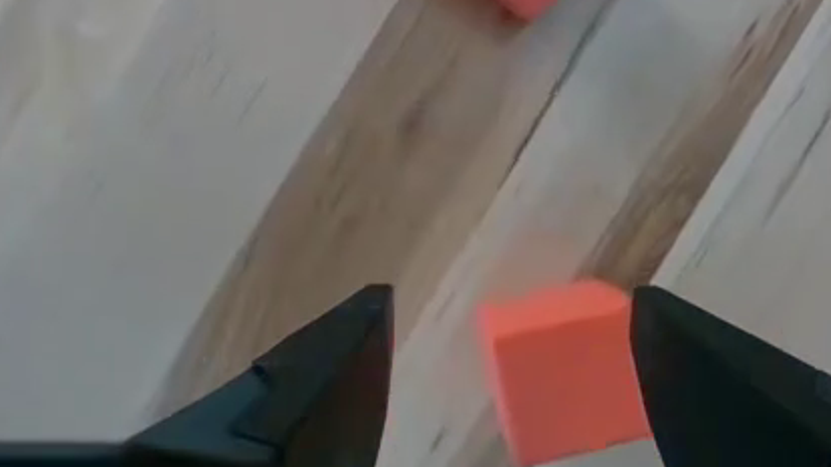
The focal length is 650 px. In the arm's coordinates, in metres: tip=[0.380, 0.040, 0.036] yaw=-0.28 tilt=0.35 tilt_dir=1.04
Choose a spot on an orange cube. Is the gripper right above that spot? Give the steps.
Orange cube: pixel (556, 333)
Where the gripper would land: (489, 282)
Offset right in the picture ≈ 0.010 m
Offset up in the picture ≈ -0.007 m
Picture right, in the arm's axes = (cos(yaw), sin(yaw)) = (cos(-0.28), sin(-0.28)) = (0.961, -0.276)
Picture up, in the arm's axes = (-sin(yaw), cos(yaw)) = (0.276, 0.961)
Move = offset right · picture right + offset up · picture up = 0.010 · (0.961, -0.276) + (-0.007) · (0.276, 0.961) = (0.008, -0.009) m
Goal = tip + move = (0.380, 0.040) + (0.008, -0.009) = (0.388, 0.031) m
Distance to move = √(0.008² + (-0.009)²) = 0.012 m
Lined up (within 0.02 m)? 0.012 < 0.02, so yes
